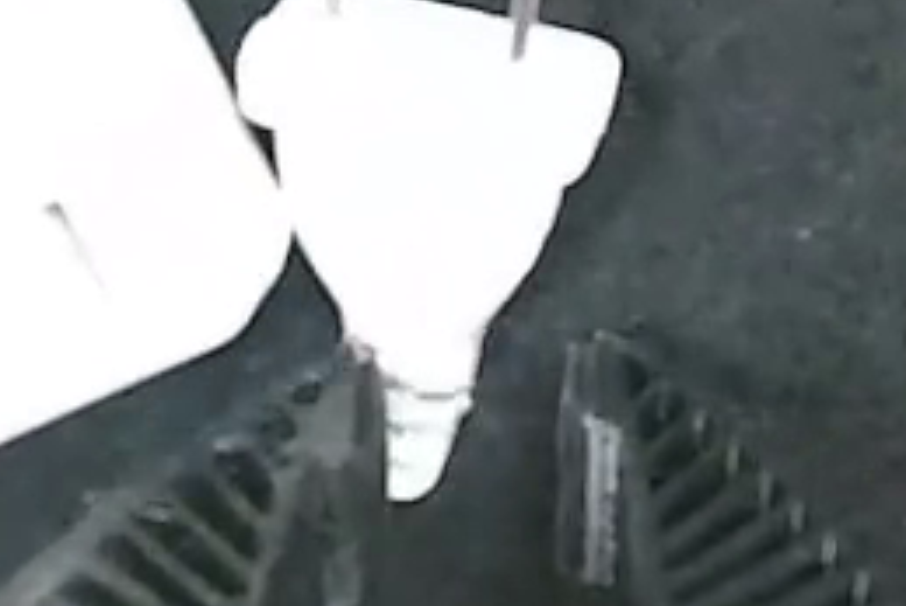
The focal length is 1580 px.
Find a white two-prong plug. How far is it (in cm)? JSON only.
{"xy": [435, 127], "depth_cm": 11.2}
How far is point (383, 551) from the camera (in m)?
0.129
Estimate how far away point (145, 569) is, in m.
0.102
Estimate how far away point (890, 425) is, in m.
0.126
